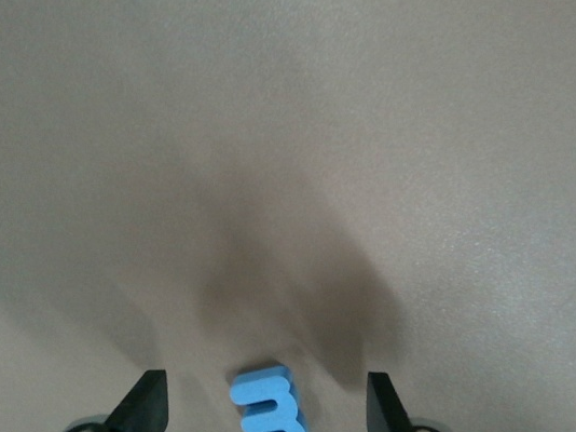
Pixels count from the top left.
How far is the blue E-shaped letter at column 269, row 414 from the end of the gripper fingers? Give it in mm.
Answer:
6
